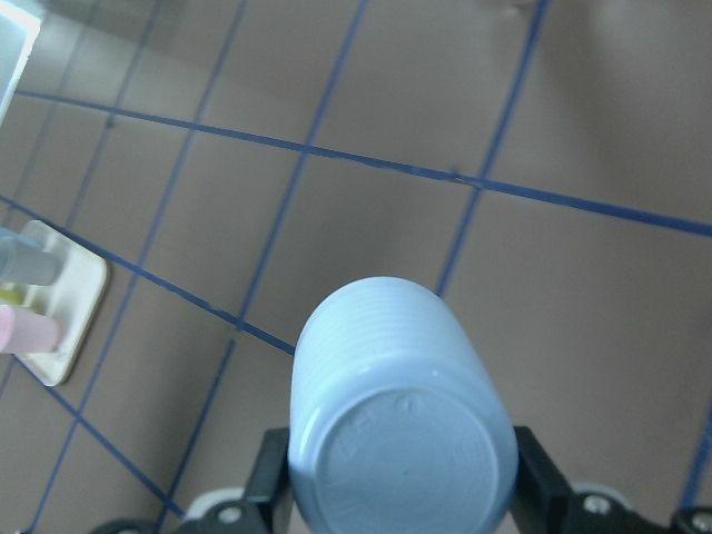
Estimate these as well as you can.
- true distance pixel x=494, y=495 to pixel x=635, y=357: 35 cm
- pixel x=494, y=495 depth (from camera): 12 cm
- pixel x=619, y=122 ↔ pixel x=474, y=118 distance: 14 cm
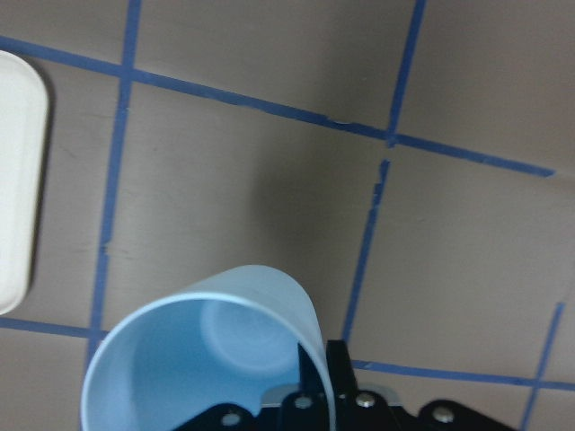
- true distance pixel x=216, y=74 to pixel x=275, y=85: 5 cm
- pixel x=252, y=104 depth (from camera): 37 cm
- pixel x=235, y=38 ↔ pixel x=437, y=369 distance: 40 cm
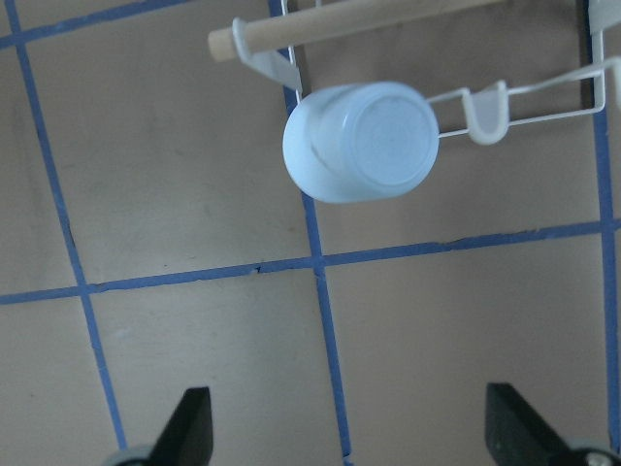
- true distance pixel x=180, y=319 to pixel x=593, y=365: 38 cm
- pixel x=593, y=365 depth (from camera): 39 cm
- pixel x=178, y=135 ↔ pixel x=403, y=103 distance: 24 cm
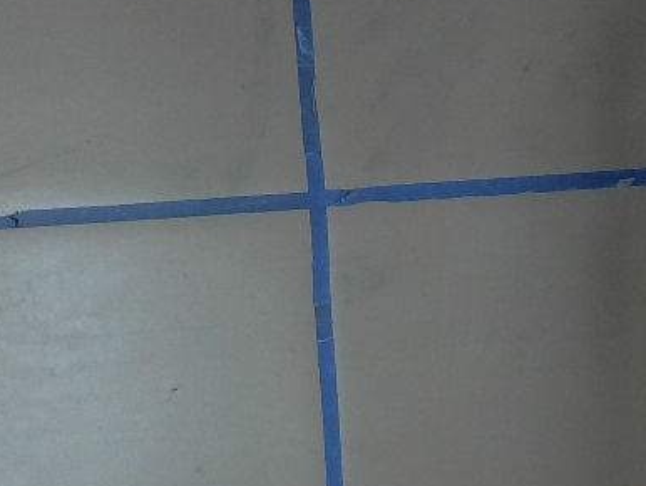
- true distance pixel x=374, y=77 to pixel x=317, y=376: 18 cm
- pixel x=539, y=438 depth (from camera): 48 cm
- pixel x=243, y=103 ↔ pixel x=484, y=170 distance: 14 cm
